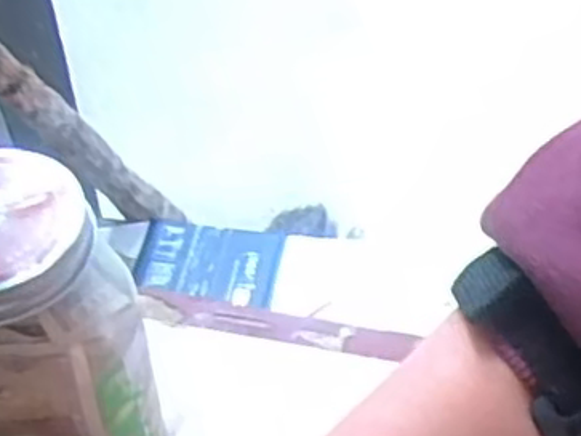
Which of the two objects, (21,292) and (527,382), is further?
(21,292)

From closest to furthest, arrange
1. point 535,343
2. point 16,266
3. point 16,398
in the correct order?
point 535,343 → point 16,266 → point 16,398

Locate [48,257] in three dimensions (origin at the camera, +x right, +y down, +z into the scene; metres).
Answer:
(-0.069, 0.011, 0.291)

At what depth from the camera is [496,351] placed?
0.844 ft

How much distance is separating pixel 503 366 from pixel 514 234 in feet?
0.112

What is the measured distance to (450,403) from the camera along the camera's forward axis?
258mm

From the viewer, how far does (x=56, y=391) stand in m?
0.319

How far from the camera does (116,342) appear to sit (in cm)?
32.7

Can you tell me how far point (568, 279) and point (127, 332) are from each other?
0.151 m

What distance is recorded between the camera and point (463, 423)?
255 mm

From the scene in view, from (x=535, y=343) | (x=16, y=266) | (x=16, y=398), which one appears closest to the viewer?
(x=535, y=343)

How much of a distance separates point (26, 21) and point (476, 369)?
939 millimetres

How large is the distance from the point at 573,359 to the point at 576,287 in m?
0.020

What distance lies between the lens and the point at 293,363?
1.421ft

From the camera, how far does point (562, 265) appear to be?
24.8 centimetres

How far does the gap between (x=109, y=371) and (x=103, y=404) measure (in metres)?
0.013

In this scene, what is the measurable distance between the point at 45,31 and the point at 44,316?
35.20 inches

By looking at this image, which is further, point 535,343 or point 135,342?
point 135,342

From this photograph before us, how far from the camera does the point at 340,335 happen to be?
0.468 m

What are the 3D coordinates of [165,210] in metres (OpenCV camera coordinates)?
(-0.135, -0.007, 1.102)

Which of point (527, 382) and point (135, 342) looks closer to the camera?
point (527, 382)

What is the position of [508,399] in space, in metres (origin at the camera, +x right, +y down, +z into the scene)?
(0.056, 0.047, 0.255)

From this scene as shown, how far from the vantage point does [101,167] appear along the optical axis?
1017 millimetres
